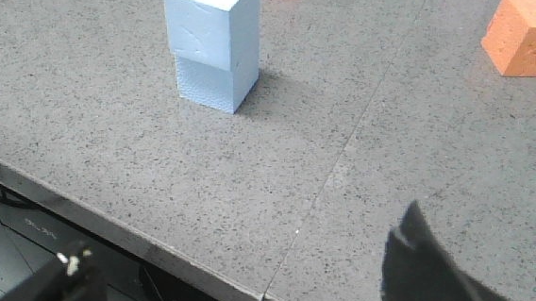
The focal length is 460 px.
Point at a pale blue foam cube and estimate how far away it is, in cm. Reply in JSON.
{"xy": [211, 3], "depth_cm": 35.7}
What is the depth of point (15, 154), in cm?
41.0
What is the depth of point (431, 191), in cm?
38.2
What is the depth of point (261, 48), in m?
0.516
